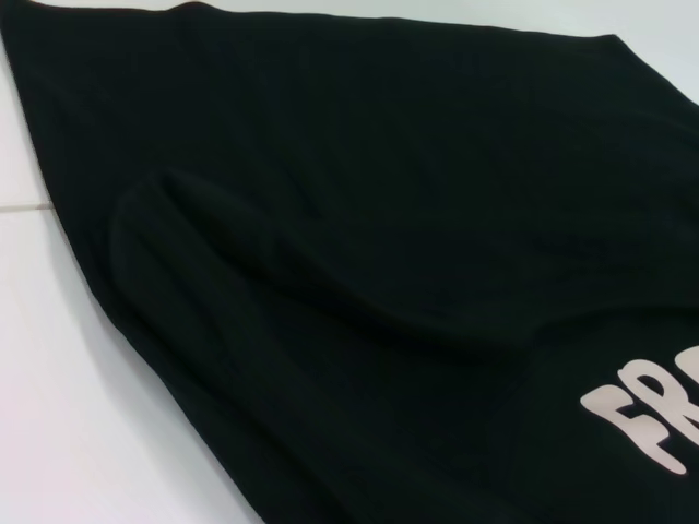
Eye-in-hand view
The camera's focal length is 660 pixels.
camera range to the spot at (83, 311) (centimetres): 24.6
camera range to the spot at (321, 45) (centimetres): 44.0
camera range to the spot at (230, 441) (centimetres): 22.2
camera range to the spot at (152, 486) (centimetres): 20.7
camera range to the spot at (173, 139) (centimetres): 33.3
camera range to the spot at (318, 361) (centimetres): 26.5
